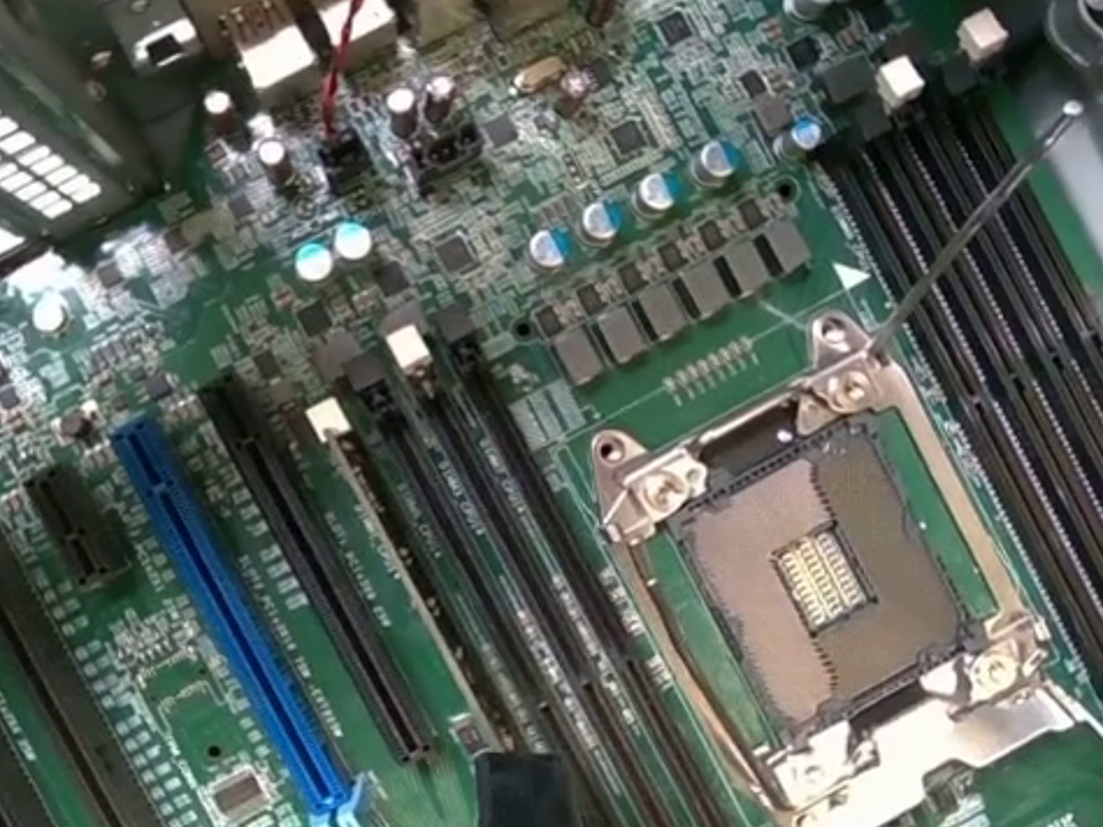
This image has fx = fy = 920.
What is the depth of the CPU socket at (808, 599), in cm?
20.8
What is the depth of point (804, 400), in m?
0.201
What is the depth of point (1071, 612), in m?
0.200
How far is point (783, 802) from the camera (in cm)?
19.9
